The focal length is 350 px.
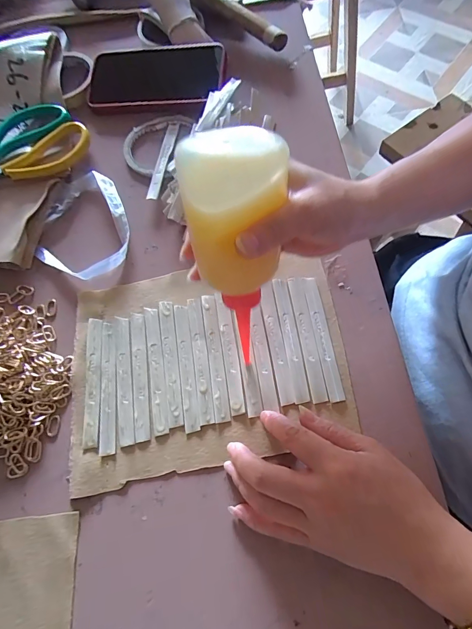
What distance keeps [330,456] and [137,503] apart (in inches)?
6.25

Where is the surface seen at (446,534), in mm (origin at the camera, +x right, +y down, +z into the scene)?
(130, 136, 205)

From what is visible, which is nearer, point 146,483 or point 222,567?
point 222,567

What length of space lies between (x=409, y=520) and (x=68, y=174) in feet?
1.491

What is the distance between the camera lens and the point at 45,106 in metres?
0.432

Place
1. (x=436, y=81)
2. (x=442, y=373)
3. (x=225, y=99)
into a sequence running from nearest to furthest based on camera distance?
(x=442, y=373)
(x=225, y=99)
(x=436, y=81)

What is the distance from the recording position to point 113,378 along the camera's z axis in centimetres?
31.4

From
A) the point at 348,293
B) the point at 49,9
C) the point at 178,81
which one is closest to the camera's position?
the point at 348,293

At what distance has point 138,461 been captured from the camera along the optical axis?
11.28 inches

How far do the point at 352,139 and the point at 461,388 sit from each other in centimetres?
121.7

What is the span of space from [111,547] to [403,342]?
303 mm

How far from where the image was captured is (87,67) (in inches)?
18.75

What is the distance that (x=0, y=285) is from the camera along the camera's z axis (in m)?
0.369

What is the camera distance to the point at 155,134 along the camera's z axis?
42.5cm

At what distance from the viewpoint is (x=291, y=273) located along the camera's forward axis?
0.330 meters

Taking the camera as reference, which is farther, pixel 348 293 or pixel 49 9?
pixel 49 9

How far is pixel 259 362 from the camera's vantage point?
0.997 feet

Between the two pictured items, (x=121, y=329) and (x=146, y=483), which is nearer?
(x=146, y=483)

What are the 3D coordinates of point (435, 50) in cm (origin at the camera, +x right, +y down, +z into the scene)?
(76.7, -100.9, 135.8)

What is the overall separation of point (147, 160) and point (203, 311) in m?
0.206

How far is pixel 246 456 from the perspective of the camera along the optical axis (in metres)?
0.249

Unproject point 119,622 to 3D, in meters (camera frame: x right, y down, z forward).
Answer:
(-0.083, 0.221, 0.246)

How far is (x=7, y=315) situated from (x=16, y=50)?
0.339 m
